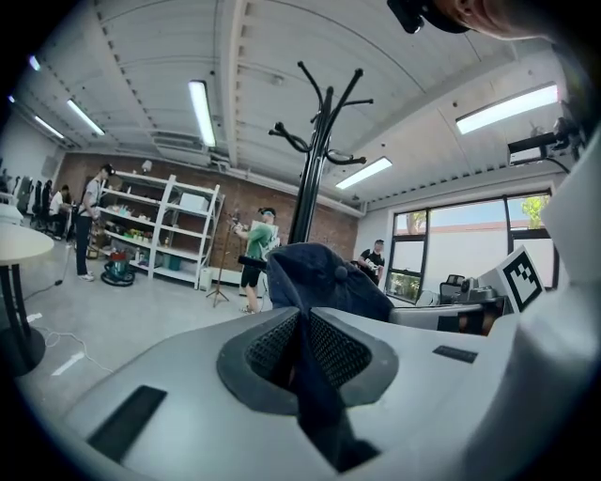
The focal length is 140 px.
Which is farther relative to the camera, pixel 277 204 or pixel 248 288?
pixel 277 204

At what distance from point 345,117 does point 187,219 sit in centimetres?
349.2

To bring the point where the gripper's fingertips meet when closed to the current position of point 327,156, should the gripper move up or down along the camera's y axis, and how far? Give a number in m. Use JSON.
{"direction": "up", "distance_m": 0.276}

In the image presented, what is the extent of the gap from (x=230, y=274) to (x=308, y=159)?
3.23 meters

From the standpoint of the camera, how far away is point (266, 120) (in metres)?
1.72

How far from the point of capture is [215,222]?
110.18 inches

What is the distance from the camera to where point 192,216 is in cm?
267.0

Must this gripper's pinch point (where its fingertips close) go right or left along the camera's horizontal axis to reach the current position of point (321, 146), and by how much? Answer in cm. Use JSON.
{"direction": "right", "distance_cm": 4.3}

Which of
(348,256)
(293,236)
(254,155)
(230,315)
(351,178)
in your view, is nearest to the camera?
(293,236)

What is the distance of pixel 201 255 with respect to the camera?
7.274 ft

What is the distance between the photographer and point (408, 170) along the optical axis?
2.09 m

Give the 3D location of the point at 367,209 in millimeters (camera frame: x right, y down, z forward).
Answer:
(1912, -853, 3919)

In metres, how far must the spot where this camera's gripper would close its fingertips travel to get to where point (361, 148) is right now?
2.26

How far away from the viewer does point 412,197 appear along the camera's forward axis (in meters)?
2.63

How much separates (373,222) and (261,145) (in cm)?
337.1

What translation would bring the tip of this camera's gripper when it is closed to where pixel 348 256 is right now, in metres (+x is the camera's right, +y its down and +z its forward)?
(1.374, 0.511, 3.992)

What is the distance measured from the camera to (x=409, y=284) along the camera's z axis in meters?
2.69

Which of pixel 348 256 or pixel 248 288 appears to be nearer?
pixel 248 288

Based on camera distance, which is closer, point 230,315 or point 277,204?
point 230,315

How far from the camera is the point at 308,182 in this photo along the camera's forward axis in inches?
13.62

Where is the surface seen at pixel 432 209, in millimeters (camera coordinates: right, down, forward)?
(2891, -647, 2483)

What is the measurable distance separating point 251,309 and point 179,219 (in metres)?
2.53

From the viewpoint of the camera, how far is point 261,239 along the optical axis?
1797 mm

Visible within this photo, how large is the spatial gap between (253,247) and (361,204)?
347.4 cm

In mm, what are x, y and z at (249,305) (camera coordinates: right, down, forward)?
(-787, 1007, 1920)

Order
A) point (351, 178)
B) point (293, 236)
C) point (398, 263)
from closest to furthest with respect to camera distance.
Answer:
point (293, 236)
point (351, 178)
point (398, 263)

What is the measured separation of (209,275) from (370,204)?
431.0 cm
